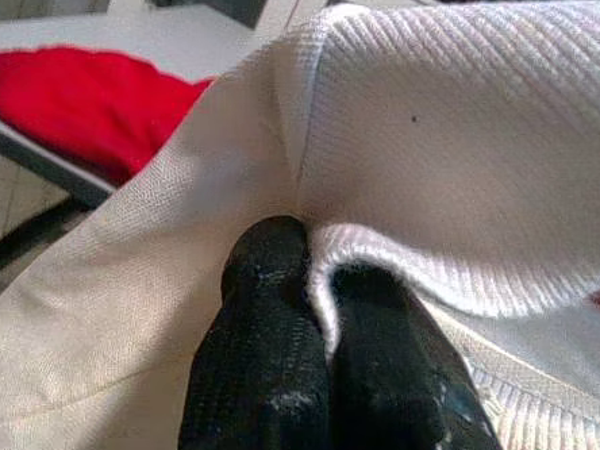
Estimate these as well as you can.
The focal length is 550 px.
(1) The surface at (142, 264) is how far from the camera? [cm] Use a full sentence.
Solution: Measured from the camera, the surface at (142, 264) is 11.3 centimetres away.
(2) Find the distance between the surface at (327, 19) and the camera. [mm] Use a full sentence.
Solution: The range from the camera to the surface at (327, 19) is 70 millimetres.
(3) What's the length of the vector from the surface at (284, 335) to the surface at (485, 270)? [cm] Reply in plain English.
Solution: Straight-line distance, the surface at (284, 335) to the surface at (485, 270): 2.6 centimetres.
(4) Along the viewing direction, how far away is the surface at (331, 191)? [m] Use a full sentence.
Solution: Looking through the camera, the surface at (331, 191) is about 0.081 metres away.
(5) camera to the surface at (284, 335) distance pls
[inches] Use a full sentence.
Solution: From the viewpoint of this photo, the surface at (284, 335) is 2.4 inches away.
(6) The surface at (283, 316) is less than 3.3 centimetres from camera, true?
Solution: No
